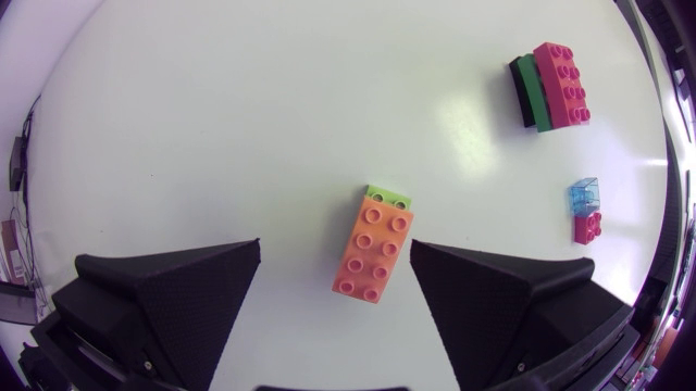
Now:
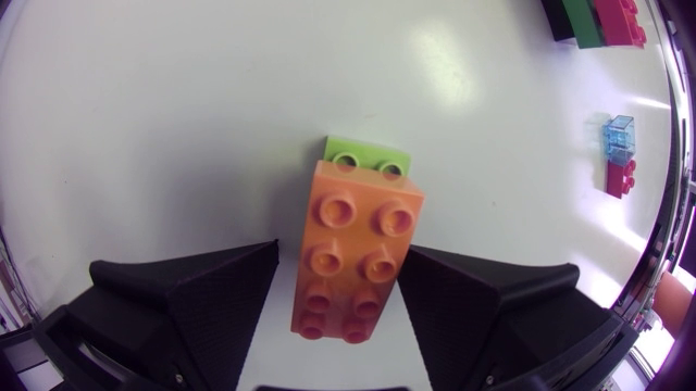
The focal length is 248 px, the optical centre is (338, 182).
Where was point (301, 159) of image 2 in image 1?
[351, 195]
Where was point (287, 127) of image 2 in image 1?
[346, 176]
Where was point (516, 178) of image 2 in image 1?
[483, 222]
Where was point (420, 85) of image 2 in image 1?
[423, 161]
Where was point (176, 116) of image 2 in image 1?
[277, 155]
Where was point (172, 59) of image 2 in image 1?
[278, 118]
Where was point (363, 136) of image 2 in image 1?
[388, 187]
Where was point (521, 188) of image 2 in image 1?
[488, 229]
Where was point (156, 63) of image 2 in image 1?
[265, 117]
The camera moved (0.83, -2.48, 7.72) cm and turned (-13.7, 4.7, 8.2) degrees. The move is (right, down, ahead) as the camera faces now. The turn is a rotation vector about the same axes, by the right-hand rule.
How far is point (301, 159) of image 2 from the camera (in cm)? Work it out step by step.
Same point in image 1: (351, 195)
Lens distortion: small
Without the rotation = (351, 195) rotated by (13.7, -4.7, -8.2) degrees = (328, 135)
Disparity in x = 328 - 301 = 27 px
Pixels from centre = 328 - 338 = -10 px
Depth = (focal length × move right - pixels from centre × move ahead) / disparity = (248 × 0.83 - (-10) × 7.72) / 27 = (205.84 - (-77.2)) / 27 = 283.04 / 27 = 10.5 cm
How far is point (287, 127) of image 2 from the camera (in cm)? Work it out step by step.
Same point in image 1: (346, 176)
Lens distortion: small
Without the rotation = (346, 176) rotated by (13.7, -4.7, -8.2) degrees = (320, 116)
Disparity in x = 320 - 287 = 33 px
Pixels from centre = 320 - 338 = -18 px
Depth = (focal length × move right - pixels from centre × move ahead) / disparity = (248 × 0.83 - (-18) × 7.72) / 33 = (205.84 - (-138.96)) / 33 = 344.8 / 33 = 10.4 cm
